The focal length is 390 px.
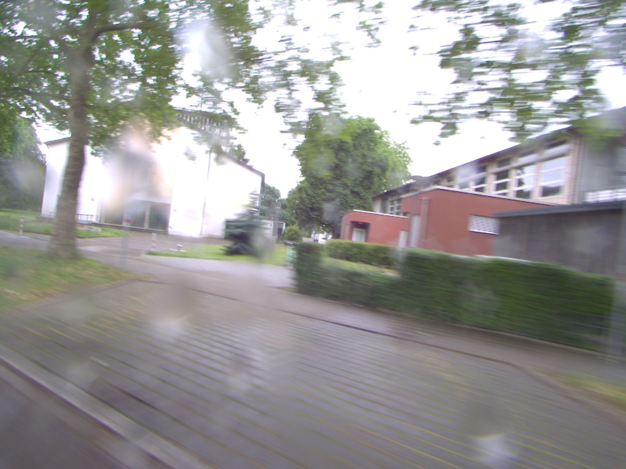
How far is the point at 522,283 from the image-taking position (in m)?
7.88

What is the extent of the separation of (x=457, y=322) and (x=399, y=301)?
1.34 m

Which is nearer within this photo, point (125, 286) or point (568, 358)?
point (568, 358)

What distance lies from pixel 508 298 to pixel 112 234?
2984 cm

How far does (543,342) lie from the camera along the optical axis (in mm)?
7513

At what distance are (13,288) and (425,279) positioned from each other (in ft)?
26.7

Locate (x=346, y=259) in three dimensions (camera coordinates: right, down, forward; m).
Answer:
(2.16, 1.58, 25.04)

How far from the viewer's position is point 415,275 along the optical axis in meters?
8.93

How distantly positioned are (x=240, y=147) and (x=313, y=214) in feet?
88.2

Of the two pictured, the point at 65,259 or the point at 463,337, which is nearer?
the point at 463,337

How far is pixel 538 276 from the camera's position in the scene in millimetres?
7821

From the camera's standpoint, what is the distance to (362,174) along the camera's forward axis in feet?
130

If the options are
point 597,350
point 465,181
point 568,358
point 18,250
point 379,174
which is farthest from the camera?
point 379,174

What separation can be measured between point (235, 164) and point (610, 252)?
49.8m

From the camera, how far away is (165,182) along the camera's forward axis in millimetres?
45976

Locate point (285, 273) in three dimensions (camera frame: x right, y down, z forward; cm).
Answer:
(-104, 144, 1477)

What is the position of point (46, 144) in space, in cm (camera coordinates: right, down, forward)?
(-3515, -1147, 5077)

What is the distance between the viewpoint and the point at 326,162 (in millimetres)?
9846

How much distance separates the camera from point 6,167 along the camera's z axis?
164 feet

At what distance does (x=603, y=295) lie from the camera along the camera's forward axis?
725 centimetres

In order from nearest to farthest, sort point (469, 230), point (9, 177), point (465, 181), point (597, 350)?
point (597, 350), point (469, 230), point (465, 181), point (9, 177)

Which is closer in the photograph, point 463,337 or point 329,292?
point 463,337

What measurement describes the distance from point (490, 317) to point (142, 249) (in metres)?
17.9
